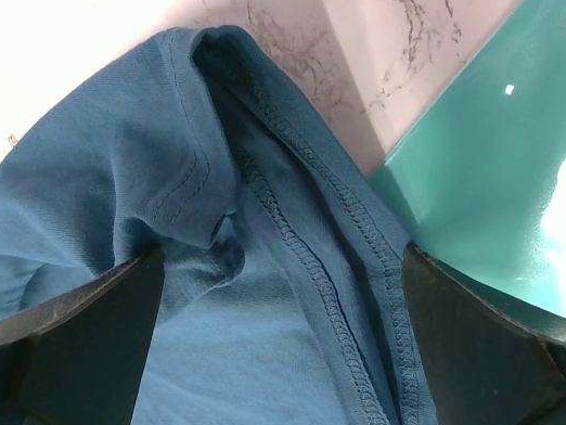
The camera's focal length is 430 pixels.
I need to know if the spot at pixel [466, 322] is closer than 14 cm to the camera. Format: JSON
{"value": true}
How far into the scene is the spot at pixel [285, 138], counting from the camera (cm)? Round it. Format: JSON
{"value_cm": 14}
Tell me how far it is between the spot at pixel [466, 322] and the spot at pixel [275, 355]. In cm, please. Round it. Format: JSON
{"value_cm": 11}
